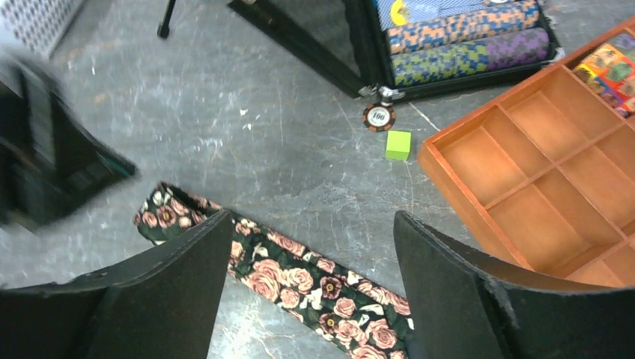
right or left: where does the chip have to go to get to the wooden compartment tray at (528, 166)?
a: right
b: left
a
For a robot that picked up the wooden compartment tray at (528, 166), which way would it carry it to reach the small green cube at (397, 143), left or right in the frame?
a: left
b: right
a
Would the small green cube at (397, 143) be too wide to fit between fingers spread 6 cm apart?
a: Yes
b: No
b
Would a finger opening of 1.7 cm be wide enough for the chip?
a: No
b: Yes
a
